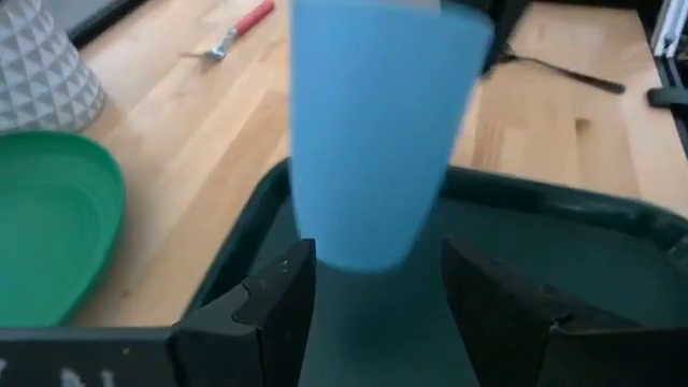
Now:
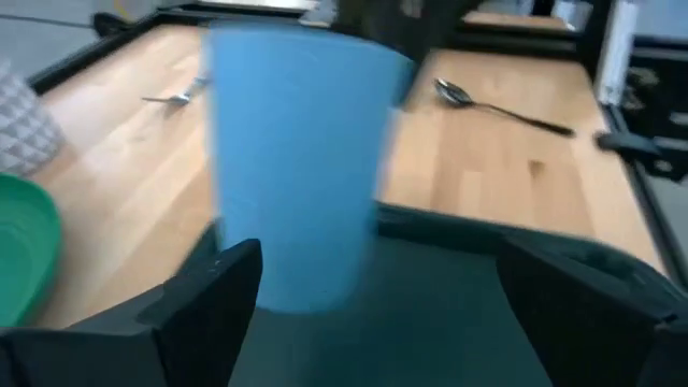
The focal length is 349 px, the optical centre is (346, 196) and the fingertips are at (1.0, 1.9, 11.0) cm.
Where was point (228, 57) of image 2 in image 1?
[309, 27]
